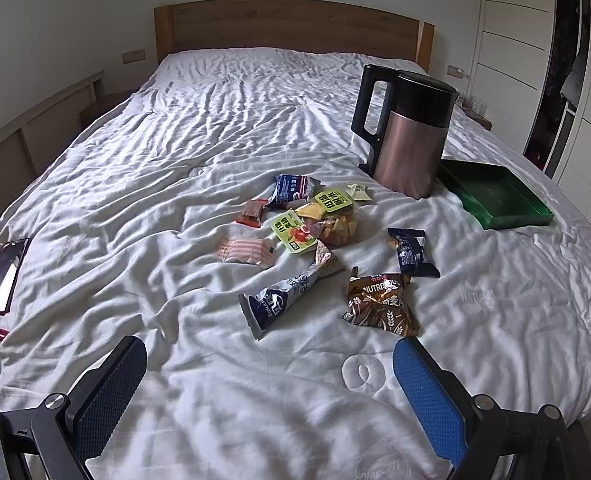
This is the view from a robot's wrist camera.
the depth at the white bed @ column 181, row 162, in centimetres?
52.8 cm.
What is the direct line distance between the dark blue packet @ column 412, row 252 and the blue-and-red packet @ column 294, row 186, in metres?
0.208 m.
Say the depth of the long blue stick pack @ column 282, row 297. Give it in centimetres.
30.9 cm.
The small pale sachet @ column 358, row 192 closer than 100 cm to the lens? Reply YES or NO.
YES.
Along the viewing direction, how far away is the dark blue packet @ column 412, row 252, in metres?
0.382 m.
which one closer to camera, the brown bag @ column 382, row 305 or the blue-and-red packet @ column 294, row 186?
The brown bag.
